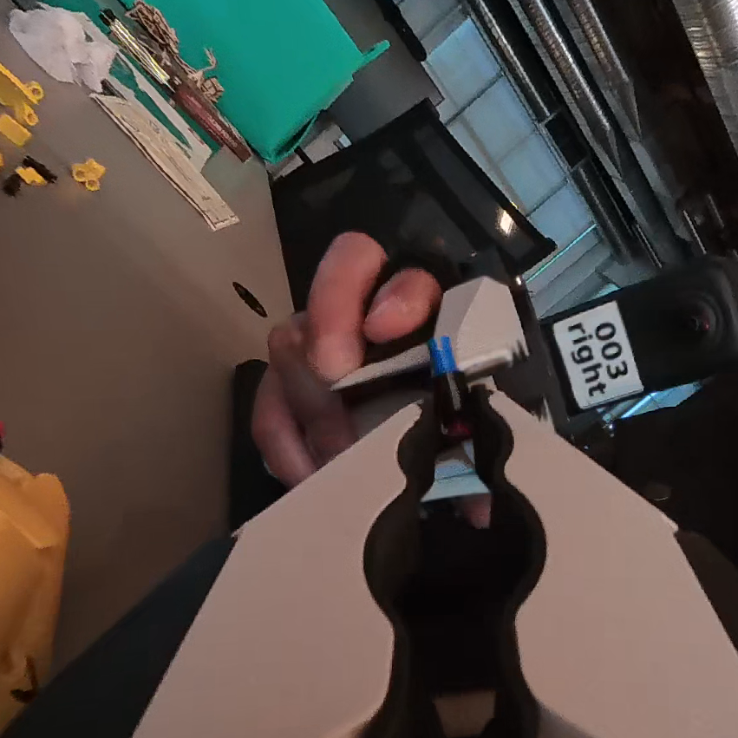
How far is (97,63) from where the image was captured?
63.6cm

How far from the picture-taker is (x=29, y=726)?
70 mm

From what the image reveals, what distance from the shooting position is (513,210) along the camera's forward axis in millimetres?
1312

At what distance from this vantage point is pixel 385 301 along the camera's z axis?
21.5cm

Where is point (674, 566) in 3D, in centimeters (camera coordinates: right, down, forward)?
(4.0, 2.6, 8.3)

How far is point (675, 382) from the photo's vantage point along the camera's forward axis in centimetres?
26.9

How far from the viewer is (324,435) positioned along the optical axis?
0.25 meters

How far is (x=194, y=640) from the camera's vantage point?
3.11 inches

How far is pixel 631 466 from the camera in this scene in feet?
1.21

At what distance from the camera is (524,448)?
0.11 meters
